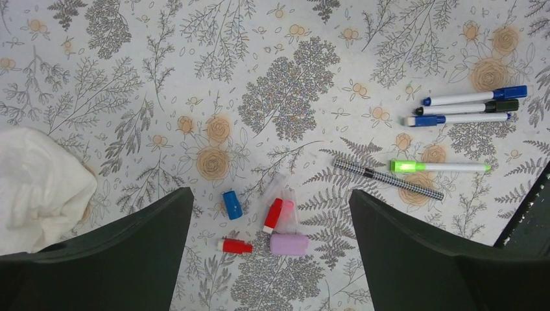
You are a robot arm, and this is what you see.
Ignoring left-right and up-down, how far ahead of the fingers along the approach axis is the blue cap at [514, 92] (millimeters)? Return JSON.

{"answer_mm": 162}

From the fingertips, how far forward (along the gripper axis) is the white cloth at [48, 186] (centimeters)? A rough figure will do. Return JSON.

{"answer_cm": 9}

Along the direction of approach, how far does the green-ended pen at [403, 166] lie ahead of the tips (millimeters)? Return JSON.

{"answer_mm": 109}

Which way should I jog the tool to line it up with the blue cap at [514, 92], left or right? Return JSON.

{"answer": "right"}

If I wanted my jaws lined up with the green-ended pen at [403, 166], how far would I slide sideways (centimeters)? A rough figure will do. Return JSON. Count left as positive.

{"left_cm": -14}

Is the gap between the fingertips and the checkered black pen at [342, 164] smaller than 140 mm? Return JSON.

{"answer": false}

